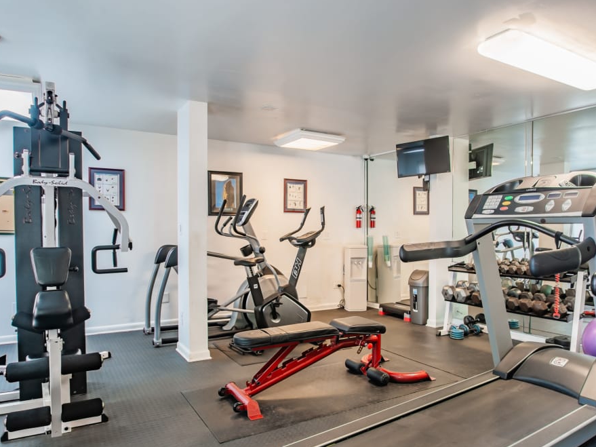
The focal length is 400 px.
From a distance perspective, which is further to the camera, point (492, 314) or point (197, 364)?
point (197, 364)

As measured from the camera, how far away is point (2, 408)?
2750 millimetres

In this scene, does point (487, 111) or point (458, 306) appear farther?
point (458, 306)

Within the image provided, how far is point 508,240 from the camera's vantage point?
4824 mm

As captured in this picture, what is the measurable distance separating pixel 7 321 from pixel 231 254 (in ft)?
8.51

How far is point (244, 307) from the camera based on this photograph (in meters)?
4.71

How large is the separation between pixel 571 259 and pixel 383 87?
7.32 feet

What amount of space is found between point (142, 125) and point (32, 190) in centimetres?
212

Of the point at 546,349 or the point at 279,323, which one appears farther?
the point at 279,323

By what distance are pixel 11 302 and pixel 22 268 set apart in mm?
2147

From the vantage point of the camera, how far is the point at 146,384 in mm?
3316

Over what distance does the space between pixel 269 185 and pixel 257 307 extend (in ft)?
7.13

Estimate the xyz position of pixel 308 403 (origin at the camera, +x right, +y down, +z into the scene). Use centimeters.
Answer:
(7, 130, 292)

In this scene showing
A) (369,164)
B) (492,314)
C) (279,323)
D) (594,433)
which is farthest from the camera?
(369,164)

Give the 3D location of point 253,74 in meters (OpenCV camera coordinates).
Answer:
(-0.35, -1.16, 3.15)

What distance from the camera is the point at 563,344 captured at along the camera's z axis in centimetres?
402

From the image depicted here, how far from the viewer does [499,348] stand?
8.52ft

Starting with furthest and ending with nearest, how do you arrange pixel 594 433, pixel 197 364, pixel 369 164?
pixel 369 164 → pixel 197 364 → pixel 594 433

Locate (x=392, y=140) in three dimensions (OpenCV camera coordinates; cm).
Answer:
(131, -114, 550)

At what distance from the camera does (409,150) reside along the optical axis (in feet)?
17.3

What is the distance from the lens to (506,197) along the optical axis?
2297 millimetres

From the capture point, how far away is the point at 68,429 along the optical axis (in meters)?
2.54

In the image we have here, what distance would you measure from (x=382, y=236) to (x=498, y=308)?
4178 millimetres
